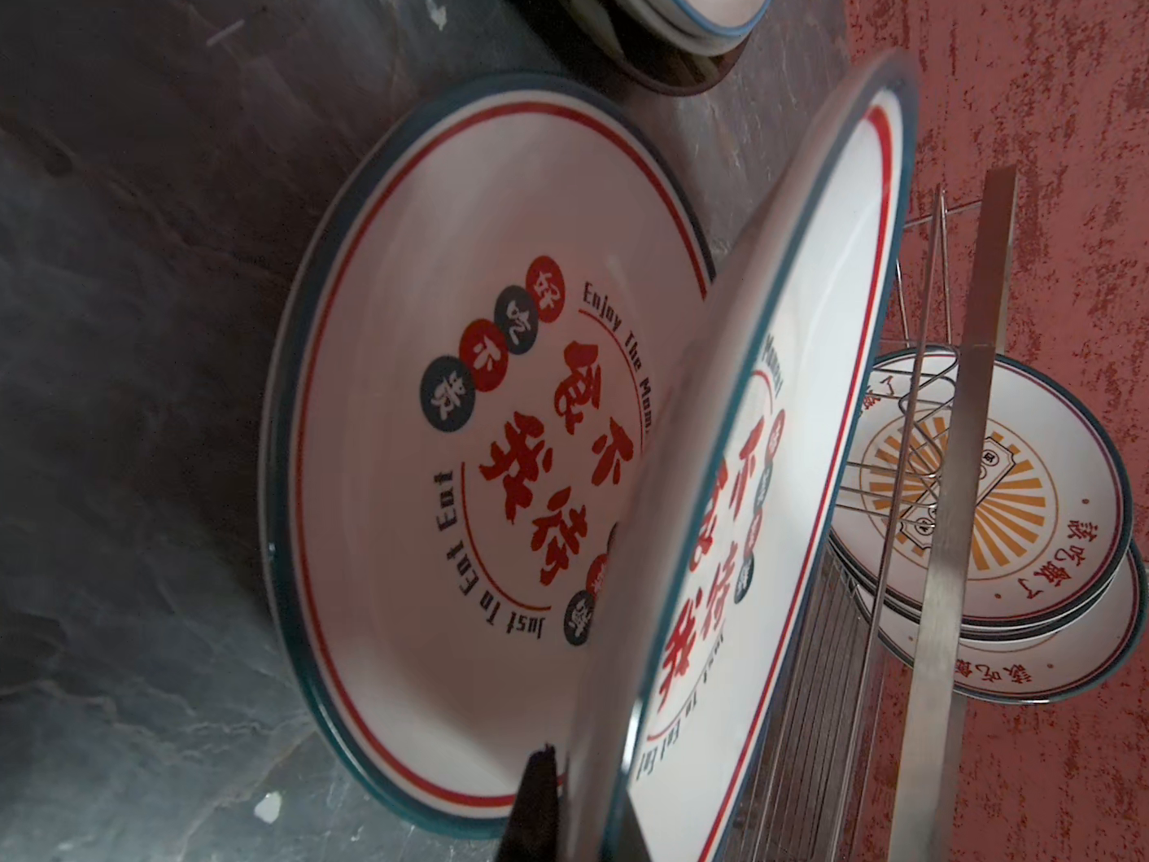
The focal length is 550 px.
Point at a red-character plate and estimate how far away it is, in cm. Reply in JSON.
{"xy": [492, 315], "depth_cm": 15.4}
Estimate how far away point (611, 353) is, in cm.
20.1
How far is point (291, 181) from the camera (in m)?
0.12
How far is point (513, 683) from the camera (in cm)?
17.2
